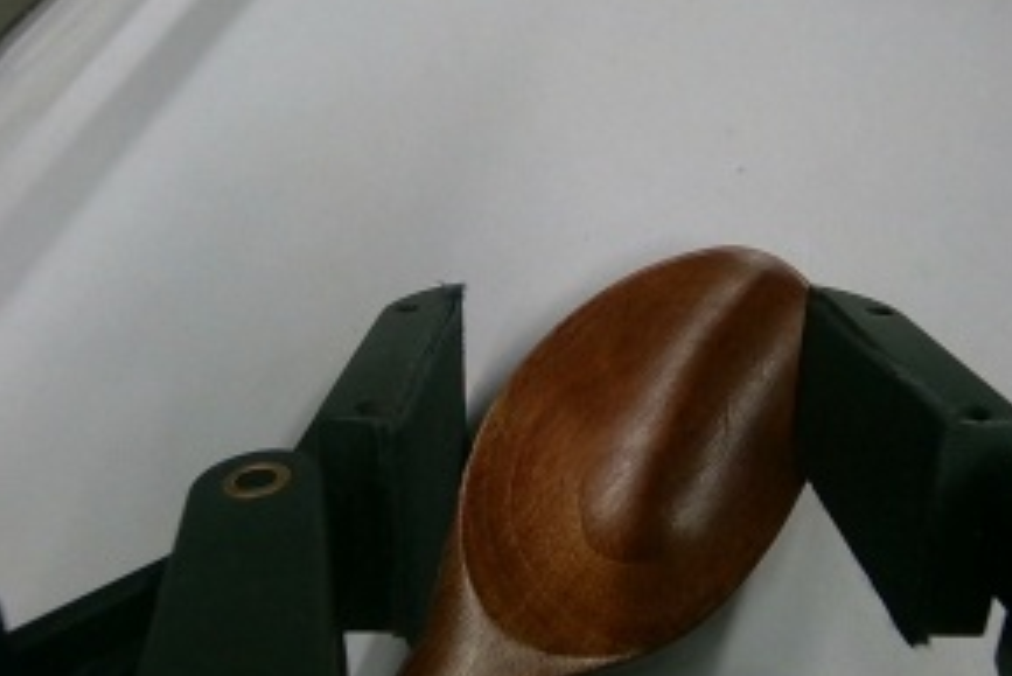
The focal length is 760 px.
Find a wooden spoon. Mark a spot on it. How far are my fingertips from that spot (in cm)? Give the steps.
Where the fingertips would meet: pixel (636, 340), depth: about 11.2 cm
Wooden spoon: pixel (639, 457), depth: about 8.9 cm
Ahead = object depth - fingertip depth = 8.9 - 11.2 = -2.3 cm
Right of the fingertips: about -0.2 cm
Down from the fingertips: about 1.2 cm
Distance = sqrt(ahead^2 + right^2 + down^2) = sqrt((-2.3)^2 + (-0.2)^2 + 1.2^2) = 2.6 cm
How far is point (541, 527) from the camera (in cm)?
8.6
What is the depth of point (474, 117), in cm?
14.0
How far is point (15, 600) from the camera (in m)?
0.098
